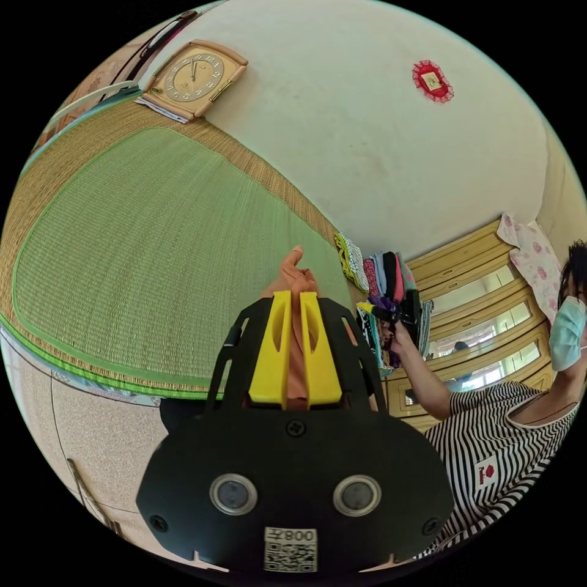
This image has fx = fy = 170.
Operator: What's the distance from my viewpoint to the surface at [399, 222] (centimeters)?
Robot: approx. 125.1 cm
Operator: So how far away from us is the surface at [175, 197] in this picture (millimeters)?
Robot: approx. 356 mm
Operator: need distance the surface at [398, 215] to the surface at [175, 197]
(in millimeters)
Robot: approx. 1506 mm
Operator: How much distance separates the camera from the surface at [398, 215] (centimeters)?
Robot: approx. 118.3 cm
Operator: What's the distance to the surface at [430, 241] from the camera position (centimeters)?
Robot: approx. 145.6 cm
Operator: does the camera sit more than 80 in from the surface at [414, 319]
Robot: no
